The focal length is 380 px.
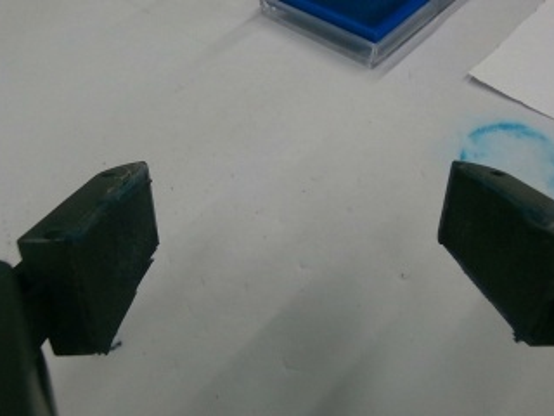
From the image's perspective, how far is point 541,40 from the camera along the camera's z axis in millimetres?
189

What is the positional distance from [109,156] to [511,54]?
0.21 m

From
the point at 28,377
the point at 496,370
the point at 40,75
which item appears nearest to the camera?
the point at 28,377

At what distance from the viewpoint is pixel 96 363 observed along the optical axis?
132 mm

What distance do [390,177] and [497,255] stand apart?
0.08m

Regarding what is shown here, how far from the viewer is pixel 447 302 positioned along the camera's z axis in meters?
0.13

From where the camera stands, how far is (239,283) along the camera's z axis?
0.464ft

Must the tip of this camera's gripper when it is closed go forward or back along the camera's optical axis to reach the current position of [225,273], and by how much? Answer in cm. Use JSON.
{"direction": "forward", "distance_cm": 3.7}

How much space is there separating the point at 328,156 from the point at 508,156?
75 mm

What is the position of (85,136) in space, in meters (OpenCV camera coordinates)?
(-0.099, -0.037, 0.195)

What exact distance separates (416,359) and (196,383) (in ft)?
0.24

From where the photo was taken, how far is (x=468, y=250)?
9.1 centimetres

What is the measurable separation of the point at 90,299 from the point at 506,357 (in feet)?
0.40

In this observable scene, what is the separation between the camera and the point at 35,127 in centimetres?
20.3

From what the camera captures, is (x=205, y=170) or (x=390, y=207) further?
(x=205, y=170)

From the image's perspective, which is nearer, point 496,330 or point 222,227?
point 496,330

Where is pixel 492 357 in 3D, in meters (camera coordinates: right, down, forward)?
(0.068, 0.047, 0.117)

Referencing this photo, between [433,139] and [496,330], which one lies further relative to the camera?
[433,139]

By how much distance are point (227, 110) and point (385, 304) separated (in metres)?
0.12

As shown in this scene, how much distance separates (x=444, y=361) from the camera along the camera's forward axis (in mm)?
119

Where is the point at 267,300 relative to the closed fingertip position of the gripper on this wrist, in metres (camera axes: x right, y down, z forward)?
(-0.009, 0.038, 0.029)

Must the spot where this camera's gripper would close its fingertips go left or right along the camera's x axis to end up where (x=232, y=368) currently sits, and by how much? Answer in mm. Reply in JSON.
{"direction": "left", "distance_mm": 20}

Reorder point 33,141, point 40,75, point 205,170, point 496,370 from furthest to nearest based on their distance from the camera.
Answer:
point 40,75
point 33,141
point 205,170
point 496,370

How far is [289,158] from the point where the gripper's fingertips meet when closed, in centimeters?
6.4

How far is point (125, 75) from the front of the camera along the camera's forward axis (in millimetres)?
217

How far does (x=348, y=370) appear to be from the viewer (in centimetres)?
12.1

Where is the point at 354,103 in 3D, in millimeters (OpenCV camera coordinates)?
(38, -51, 183)
